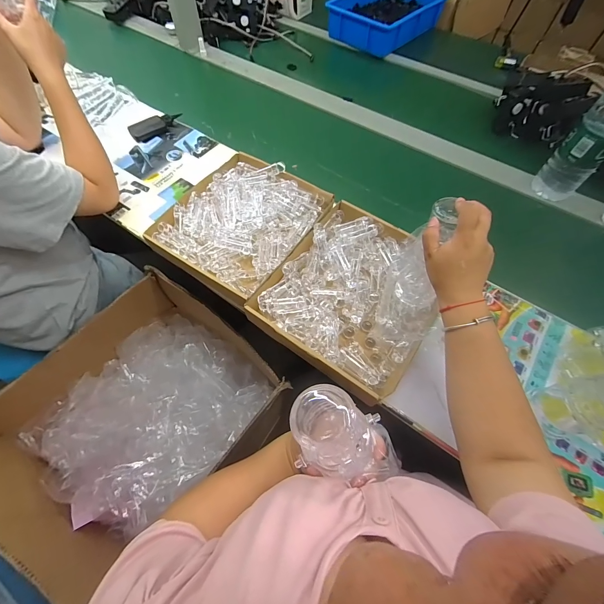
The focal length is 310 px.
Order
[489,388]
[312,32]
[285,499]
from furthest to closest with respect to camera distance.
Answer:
[312,32] > [489,388] > [285,499]

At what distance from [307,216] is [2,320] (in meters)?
0.675

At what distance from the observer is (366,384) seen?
1.662ft

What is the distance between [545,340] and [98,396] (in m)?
1.023

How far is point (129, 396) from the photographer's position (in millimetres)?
762

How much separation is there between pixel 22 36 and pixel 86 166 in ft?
0.708

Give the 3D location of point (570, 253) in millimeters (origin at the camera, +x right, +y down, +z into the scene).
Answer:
(669, -122, 766)

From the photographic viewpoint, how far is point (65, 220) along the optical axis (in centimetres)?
59.9

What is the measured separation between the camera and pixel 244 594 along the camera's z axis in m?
0.221

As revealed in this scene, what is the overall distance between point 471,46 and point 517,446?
4.728 ft

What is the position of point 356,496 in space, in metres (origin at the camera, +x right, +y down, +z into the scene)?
(0.056, 0.201, 0.316)

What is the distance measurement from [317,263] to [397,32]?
95.6cm

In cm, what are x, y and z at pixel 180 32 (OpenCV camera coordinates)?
(-40.7, -89.9, 102.6)

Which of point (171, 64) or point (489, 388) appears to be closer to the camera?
point (489, 388)

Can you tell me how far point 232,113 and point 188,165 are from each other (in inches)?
9.95

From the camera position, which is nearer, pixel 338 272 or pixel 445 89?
pixel 338 272

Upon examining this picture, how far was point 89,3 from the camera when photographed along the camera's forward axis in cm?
126.2

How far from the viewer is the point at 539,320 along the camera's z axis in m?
0.586

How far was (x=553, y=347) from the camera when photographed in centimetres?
56.1

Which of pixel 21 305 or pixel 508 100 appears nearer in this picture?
pixel 21 305

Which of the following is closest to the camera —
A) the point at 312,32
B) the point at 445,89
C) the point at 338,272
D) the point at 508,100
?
the point at 338,272

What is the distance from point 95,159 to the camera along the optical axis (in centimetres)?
63.2

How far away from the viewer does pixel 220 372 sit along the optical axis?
32.41 inches
